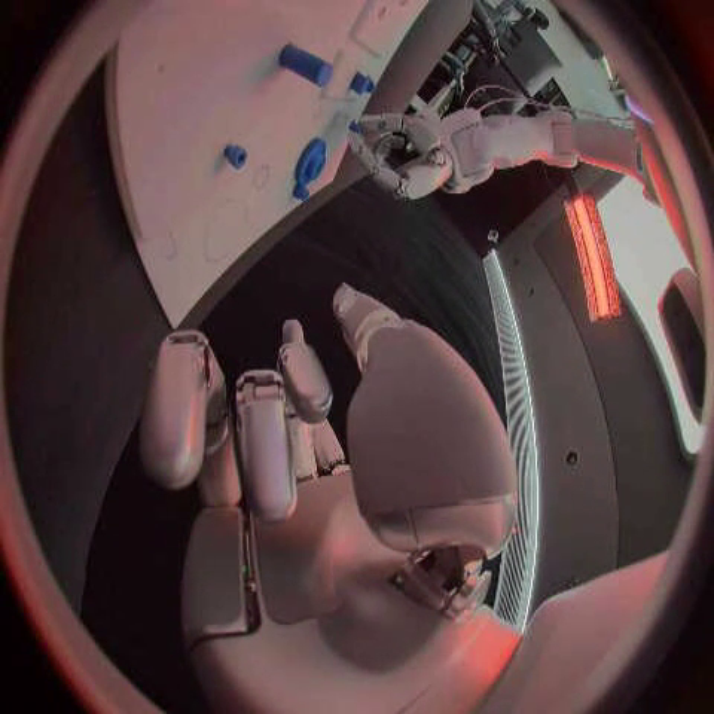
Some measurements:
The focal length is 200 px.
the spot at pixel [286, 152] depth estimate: 17.8 cm
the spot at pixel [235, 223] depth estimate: 18.3 cm
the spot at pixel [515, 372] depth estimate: 160.1 cm
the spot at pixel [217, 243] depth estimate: 17.2 cm
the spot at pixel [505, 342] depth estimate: 181.0 cm
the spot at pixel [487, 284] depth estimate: 223.1 cm
